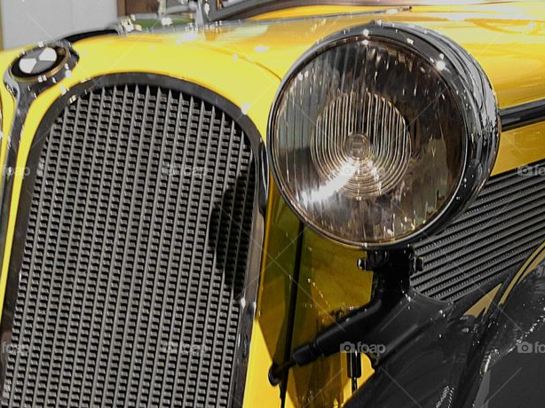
Q: what is distance between the chrome grille at (122,335) and the chrome headlight rim at (462,94)
A: 0.44m
Q: Quick one: depth of the chrome headlight rim?
A: 1.38m
Q: What's the distance to the headlight lens from the camera position?
A: 1.42m
Q: Tell me the distance between the camera and the chrome grille at (122,335).
A: 1.56m
Q: Would you say the spot at (355,73) lies more than 0.8m from where the camera is? (yes/no)
A: Yes
Q: Estimate, in the real 3D scene, the distance from the grille surround trim at (248,272) to the headlight lens at (383,133).
A: 0.22m
Q: Estimate the real-world distance between the spot at (355,73) and the spot at (43,137).
A: 0.37m
